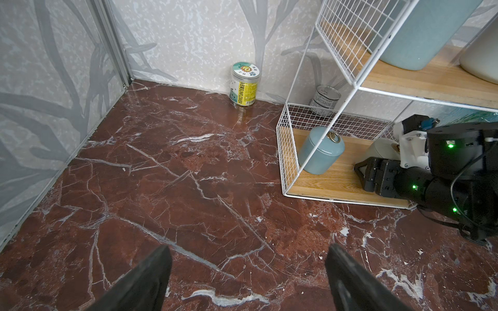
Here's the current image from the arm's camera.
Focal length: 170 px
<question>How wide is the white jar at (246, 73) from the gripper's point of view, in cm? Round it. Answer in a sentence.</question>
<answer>That'd be about 7 centimeters.</answer>
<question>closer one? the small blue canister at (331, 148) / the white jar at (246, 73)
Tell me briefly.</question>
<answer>the small blue canister</answer>
